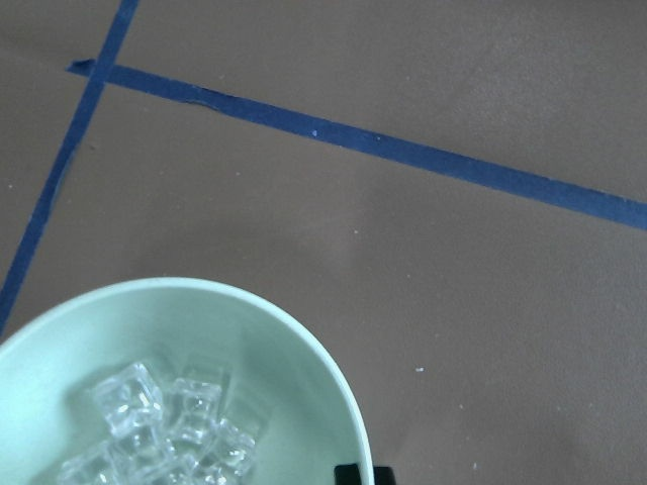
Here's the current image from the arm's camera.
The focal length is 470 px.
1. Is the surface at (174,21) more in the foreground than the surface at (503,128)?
no
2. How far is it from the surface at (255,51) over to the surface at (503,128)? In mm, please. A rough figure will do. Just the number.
116
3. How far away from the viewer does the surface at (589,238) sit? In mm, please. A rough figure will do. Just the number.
181
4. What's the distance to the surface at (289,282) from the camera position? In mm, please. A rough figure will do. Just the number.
197
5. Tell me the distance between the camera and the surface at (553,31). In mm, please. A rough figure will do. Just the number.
195
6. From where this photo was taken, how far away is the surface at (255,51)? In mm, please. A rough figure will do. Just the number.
216
